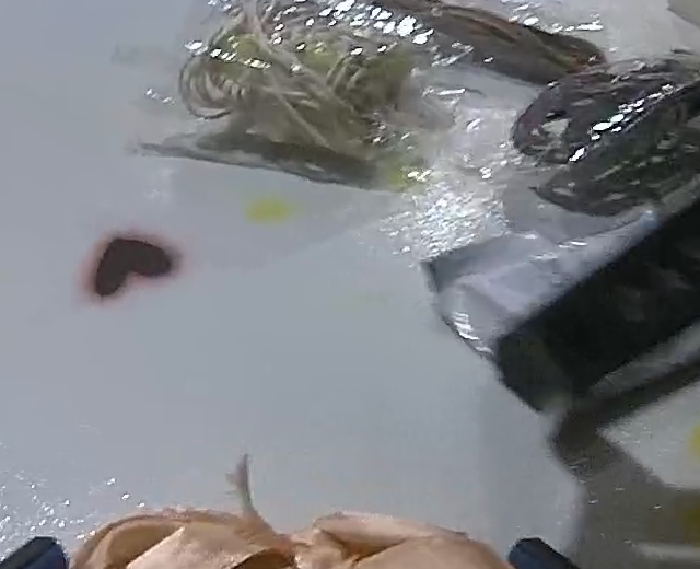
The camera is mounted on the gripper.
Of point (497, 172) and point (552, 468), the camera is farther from point (497, 172).
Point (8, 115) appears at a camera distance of 315 mm.
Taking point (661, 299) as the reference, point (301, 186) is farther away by 133 mm.
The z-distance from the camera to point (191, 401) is 210 mm.
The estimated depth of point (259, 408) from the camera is 209 mm.
